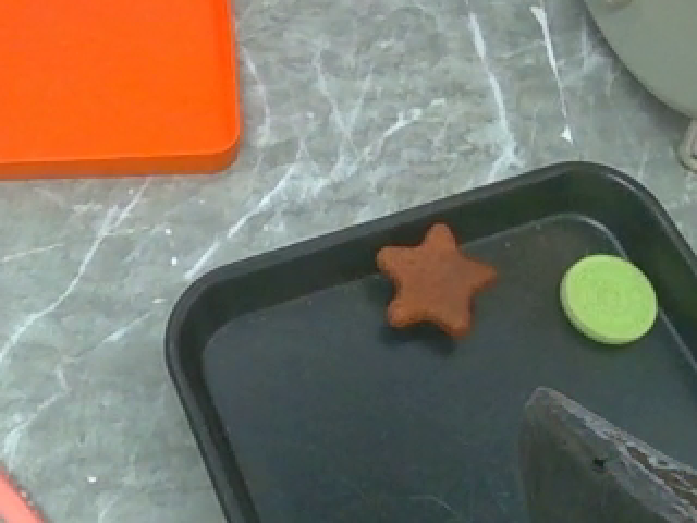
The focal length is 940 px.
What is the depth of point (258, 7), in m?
0.50
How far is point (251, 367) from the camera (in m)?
0.40
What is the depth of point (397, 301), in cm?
40.7
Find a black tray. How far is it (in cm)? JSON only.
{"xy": [353, 415], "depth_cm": 39.7}
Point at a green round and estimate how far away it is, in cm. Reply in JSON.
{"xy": [610, 303], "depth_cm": 42.6}
